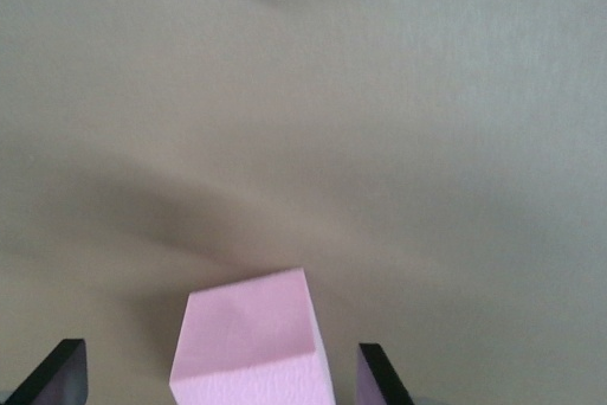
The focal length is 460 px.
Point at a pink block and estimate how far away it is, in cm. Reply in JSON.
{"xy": [251, 381], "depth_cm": 17.5}
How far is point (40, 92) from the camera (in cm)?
19.8
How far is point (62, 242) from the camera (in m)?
0.223
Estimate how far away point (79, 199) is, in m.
0.215
